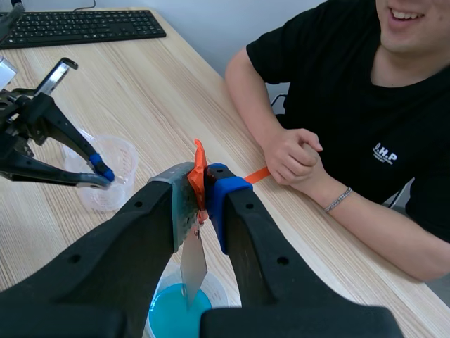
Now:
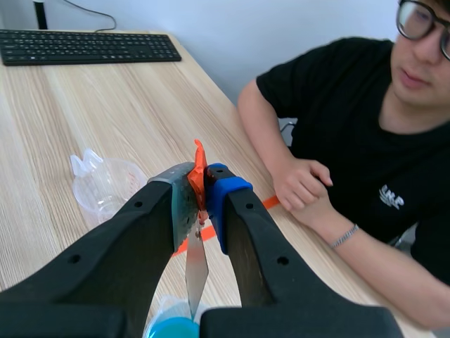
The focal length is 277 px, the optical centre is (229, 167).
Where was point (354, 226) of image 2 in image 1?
[347, 189]
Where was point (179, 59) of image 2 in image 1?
[164, 35]
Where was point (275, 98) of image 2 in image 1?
[263, 67]
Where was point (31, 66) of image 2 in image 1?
[11, 49]
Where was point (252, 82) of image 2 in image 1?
[240, 52]
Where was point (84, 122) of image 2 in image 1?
[71, 103]
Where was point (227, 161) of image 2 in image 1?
[219, 134]
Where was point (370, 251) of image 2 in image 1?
[365, 212]
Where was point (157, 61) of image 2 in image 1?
[141, 38]
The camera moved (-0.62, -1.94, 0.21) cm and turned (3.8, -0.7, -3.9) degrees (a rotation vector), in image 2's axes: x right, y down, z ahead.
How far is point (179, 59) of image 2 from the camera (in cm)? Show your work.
In image 1: (164, 35)
Lens distortion: small
Without the rotation = (164, 35) rotated by (-3.8, 0.7, 3.9) degrees = (178, 53)
Disparity in y = 53 − 59 = -6 px, too small to triangulate
Estimated depth ≈ 78.1 cm
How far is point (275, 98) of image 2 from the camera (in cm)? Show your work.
In image 1: (263, 67)
Lens distortion: small
Without the rotation = (263, 67) rotated by (-3.8, 0.7, 3.9) degrees = (272, 90)
Disparity in y = 90 − 98 = -8 px, too small to triangulate
Estimated depth ≈ 64.5 cm
